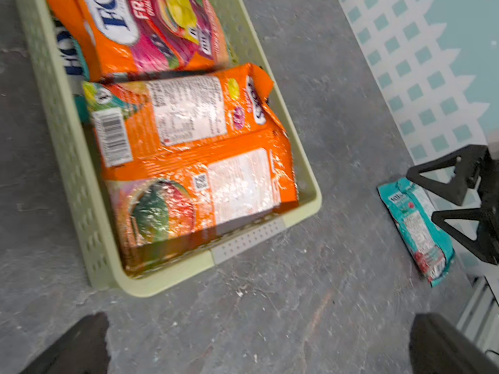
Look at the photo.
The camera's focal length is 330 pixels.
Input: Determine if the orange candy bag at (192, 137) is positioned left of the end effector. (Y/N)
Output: Y
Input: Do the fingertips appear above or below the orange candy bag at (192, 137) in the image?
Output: below
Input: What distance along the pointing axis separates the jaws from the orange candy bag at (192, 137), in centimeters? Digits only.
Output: 17.5
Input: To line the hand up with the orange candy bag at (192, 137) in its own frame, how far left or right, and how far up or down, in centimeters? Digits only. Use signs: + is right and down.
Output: [-4.9, 2.4]
